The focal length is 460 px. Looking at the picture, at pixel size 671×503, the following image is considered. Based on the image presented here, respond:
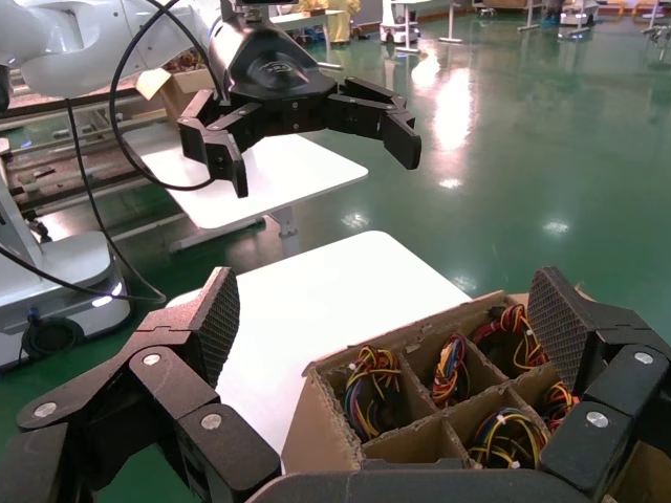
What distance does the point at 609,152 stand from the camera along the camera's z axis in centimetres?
329.2

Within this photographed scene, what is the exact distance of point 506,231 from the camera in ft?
8.46

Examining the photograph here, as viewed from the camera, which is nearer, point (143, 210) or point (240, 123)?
point (240, 123)

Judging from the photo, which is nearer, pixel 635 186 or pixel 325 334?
pixel 325 334

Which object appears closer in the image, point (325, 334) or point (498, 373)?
point (498, 373)

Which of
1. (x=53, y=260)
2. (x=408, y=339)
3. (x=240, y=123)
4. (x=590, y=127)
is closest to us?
(x=240, y=123)

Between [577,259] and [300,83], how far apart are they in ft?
7.67

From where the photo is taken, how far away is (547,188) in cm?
294.4

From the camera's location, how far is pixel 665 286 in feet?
6.75

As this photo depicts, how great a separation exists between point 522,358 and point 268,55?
40.7 centimetres

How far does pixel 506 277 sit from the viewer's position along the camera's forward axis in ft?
7.34

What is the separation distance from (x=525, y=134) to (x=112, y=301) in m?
3.26

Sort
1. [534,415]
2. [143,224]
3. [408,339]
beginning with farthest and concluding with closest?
1. [143,224]
2. [408,339]
3. [534,415]

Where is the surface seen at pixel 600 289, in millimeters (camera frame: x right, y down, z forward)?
(1241, 179, 2086)

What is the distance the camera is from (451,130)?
12.848ft

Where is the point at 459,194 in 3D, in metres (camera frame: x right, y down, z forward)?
(0.818, -0.376, 2.986)

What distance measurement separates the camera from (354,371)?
0.48 metres

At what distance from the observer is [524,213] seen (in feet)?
8.90

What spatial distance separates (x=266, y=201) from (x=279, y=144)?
0.56 m

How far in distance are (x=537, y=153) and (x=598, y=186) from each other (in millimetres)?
607

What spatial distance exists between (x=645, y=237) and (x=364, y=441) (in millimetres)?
2567

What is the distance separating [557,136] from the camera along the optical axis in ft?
11.88

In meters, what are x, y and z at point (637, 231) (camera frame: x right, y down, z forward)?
(1.669, -0.113, 2.446)
